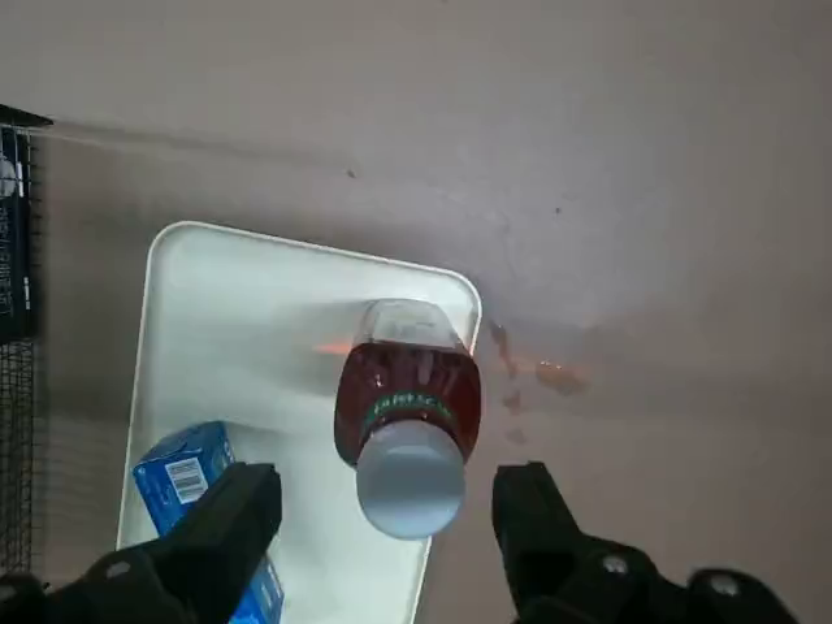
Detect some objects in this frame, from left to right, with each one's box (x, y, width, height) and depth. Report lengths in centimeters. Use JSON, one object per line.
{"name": "black wire mesh basket", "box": [0, 105, 49, 470], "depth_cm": 37.0}
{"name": "white tray", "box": [118, 222, 363, 402], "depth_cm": 41.4}
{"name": "blue box", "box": [133, 421, 150, 203], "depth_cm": 36.8}
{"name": "red bottle with white cap", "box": [334, 299, 147, 241], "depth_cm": 20.5}

